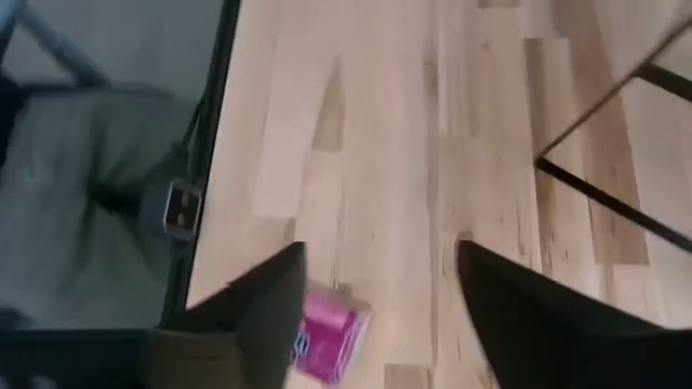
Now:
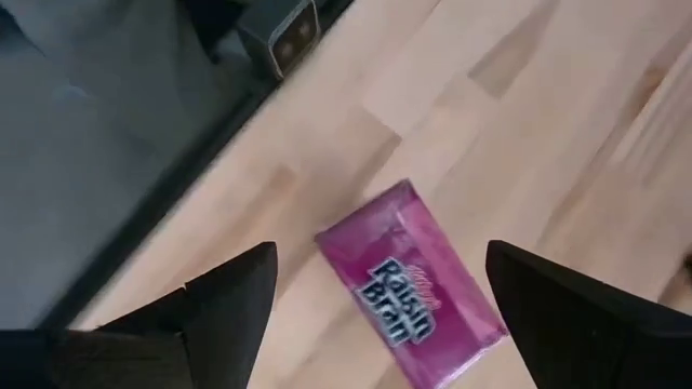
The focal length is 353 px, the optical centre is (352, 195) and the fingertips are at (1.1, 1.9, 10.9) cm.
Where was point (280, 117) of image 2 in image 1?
[208, 260]
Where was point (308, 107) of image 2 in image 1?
[223, 241]
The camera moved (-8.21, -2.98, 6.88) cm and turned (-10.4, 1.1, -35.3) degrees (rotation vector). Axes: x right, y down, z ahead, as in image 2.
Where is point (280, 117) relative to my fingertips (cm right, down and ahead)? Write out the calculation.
Match in image 1: (208, 260)
Lens distortion: small
Without the rotation = (208, 260) rotated by (10.4, -1.1, 35.3) degrees = (208, 101)
Disparity in x = 208 - 280 = -72 px
Pixels from centre = 208 - 352 = -144 px
Depth = (focal length * move right - pixels from centre * move ahead) / disparity = (353 * (-8.21) - (-144) * 6.88) / (-72) = (-2898.13 - (-990.72)) / (-72) = -1907.41 / (-72) = 26.5 cm
Right of the camera = (x - centre x) * depth / focal length = (280 - 352) * 26.5 / 353 = -5.4 cm
Down from the camera = (y - centre y) * depth / focal length = (117 - 195) * 26.5 / 353 = -5.9 cm
From the fingertips = (right, down, depth) - fingertips = (-5.4, -5.9, 26.5) - (1.1, 1.9, 10.9) = (-6.5, -7.8, 15.6) cm
Between the fingers? no
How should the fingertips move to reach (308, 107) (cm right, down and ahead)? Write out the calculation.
Match in image 1: (223, 241)
Lens distortion: small
Without the rotation = (223, 241) rotated by (10.4, -1.1, 35.3) degrees = (230, 94)
Disparity in x = 230 - 308 = -78 px
Pixels from centre = 230 - 352 = -122 px
Depth = (focal length * move right - pixels from centre * move ahead) / disparity = (353 * (-8.21) - (-122) * 6.88) / (-78) = (-2898.13 - (-839.36)) / (-78) = -2058.77 / (-78) = 26.4 cm
Right of the camera = (x - centre x) * depth / focal length = (308 - 352) * 26.4 / 353 = -3.3 cm
Down from the camera = (y - centre y) * depth / focal length = (107 - 195) * 26.4 / 353 = -6.6 cm
From the fingertips = (right, down, depth) - fingertips = (-3.3, -6.6, 26.4) - (1.1, 1.9, 10.9) = (-4.4, -8.5, 15.5) cm
Between the fingers? no
